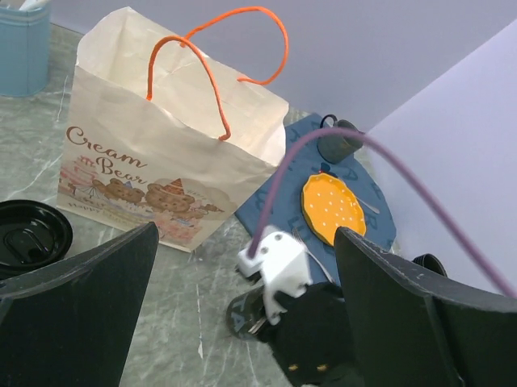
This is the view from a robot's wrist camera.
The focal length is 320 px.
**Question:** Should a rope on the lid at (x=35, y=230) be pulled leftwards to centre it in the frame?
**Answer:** No

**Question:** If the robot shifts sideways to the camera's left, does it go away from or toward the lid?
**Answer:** Toward

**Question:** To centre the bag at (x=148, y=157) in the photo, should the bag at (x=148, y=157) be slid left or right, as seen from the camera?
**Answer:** Right

